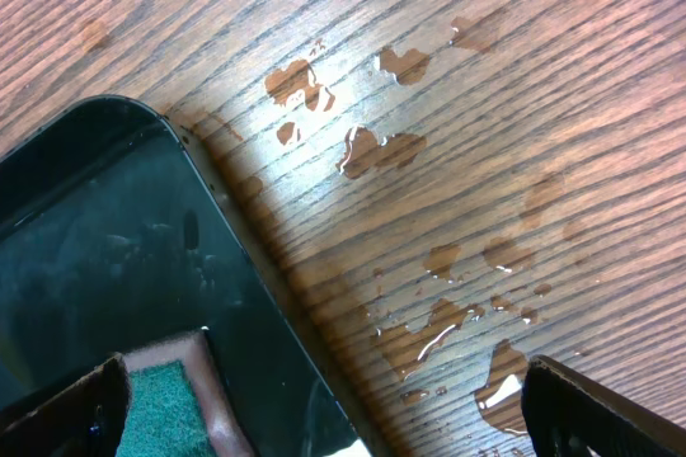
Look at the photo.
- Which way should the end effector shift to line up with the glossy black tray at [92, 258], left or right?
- left
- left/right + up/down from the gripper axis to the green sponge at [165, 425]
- left: 6.1 centimetres; down: 6.4 centimetres
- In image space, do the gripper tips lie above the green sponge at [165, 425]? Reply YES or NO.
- YES
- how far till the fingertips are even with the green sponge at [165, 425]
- 3.9 centimetres
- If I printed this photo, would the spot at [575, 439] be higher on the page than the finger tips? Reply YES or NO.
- NO
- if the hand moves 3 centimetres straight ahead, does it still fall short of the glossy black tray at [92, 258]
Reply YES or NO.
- YES
